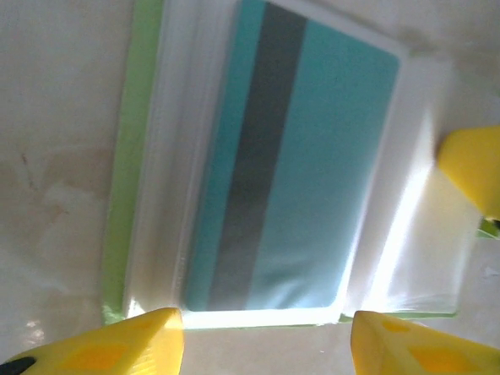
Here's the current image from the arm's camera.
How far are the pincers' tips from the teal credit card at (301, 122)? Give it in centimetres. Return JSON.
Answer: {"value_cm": 6.0}
